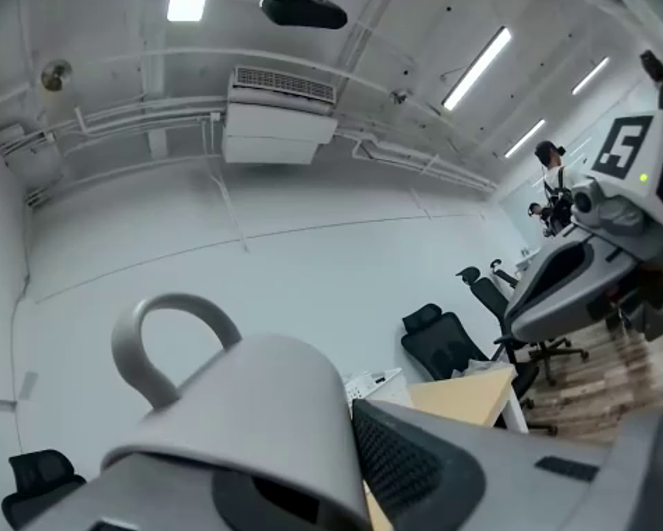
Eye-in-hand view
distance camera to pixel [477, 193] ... 5.17 metres
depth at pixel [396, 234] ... 2.39 metres
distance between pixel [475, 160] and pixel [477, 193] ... 1.26 metres
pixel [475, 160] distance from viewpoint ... 4.21 metres
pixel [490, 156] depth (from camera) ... 4.11 metres
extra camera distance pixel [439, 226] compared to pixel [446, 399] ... 2.40 metres
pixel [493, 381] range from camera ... 0.52 metres
